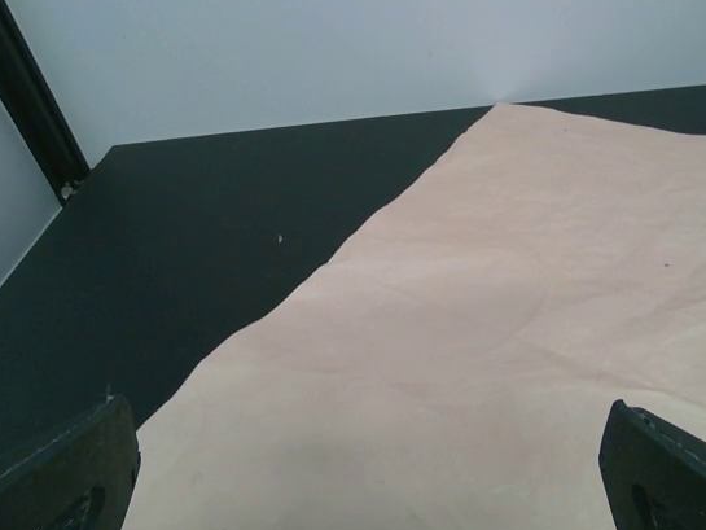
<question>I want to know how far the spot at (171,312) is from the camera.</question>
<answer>30.3 cm</answer>
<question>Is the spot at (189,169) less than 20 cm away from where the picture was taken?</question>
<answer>No</answer>
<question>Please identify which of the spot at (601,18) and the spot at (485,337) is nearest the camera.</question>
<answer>The spot at (485,337)</answer>
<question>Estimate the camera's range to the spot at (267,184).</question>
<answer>40.5 cm</answer>
